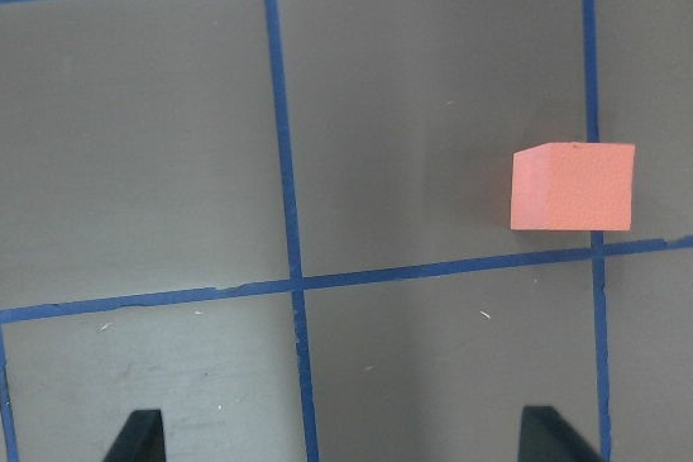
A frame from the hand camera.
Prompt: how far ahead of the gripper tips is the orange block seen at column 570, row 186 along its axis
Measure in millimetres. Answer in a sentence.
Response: The forward distance from the fingertips along the gripper's pointing direction to the orange block seen at column 570, row 186 is 262 mm.

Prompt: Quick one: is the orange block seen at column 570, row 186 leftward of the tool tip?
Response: No.

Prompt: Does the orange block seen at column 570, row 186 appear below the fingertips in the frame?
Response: No.

